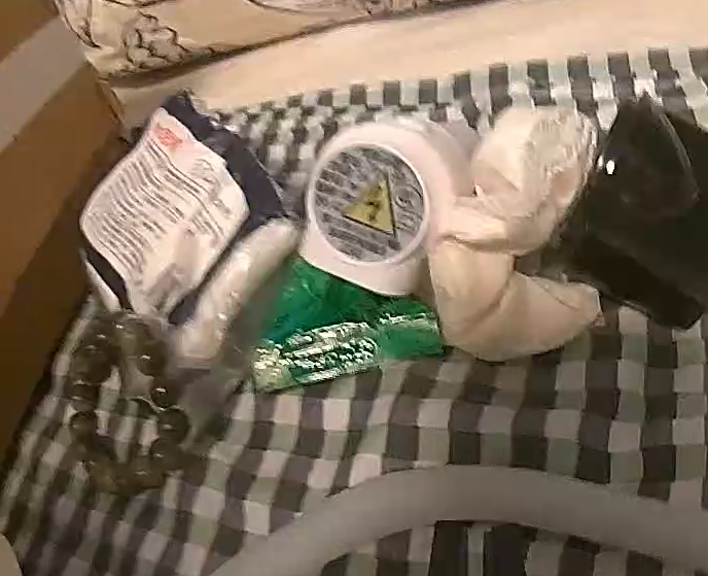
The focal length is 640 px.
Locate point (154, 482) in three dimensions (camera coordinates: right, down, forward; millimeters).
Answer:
(-73, 66, 211)

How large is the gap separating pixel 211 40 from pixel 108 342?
237 millimetres

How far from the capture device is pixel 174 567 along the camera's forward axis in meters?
0.185

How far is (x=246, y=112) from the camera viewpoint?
0.353 m

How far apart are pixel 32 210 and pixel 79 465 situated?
4.35 inches

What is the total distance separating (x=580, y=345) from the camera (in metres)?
0.185

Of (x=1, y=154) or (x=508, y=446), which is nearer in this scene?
(x=508, y=446)

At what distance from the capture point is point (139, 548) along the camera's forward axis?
196 millimetres

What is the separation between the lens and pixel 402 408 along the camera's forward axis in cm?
19.3

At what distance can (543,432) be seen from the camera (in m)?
0.172

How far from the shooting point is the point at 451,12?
364 mm

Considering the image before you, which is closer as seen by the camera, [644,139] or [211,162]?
[644,139]

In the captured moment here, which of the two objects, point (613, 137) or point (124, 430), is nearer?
point (613, 137)

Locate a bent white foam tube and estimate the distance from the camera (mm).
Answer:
(628, 504), 148 mm

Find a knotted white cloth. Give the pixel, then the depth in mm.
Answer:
(502, 308), 174 mm

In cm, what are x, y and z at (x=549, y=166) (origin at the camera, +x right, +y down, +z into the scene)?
(4.6, -3.1, 14.8)

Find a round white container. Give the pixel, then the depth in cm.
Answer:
[368, 200], 17.0 cm

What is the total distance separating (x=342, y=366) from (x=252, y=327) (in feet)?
0.111

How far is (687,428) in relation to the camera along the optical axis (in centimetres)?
15.6

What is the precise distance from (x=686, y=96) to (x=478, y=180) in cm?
13.0
